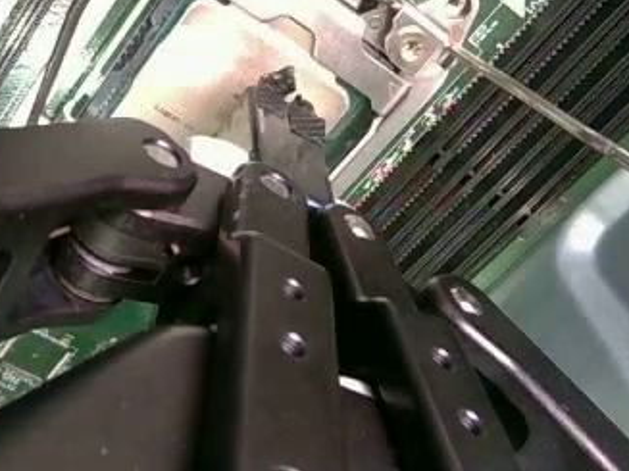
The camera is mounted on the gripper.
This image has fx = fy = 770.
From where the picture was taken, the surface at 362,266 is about 4.7in away.
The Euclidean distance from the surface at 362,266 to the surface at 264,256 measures 0.9in.
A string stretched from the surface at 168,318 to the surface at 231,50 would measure 2.6in.
